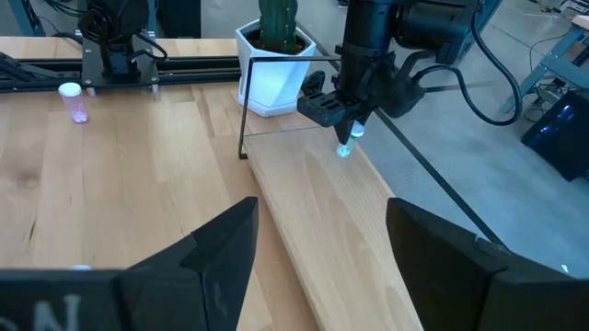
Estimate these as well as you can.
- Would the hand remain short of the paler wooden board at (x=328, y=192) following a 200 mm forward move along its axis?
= Yes
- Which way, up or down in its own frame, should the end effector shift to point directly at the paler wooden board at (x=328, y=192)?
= Down
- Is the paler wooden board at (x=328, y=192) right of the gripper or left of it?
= right
